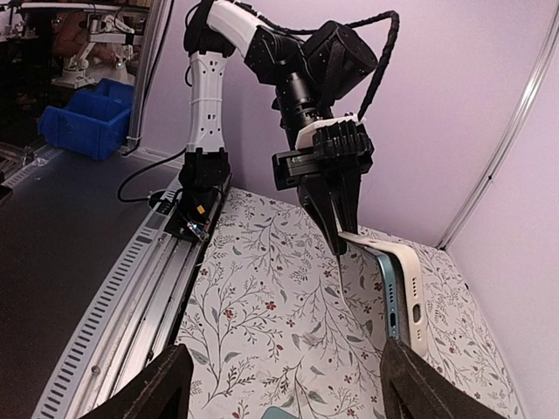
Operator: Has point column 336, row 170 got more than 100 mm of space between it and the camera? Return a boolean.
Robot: True
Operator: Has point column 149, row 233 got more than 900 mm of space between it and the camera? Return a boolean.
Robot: False
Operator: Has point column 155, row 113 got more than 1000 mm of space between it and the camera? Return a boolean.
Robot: False
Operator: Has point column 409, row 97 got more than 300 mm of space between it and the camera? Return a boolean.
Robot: True
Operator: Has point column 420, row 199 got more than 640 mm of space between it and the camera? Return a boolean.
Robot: True
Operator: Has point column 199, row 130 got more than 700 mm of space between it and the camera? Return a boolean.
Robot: False
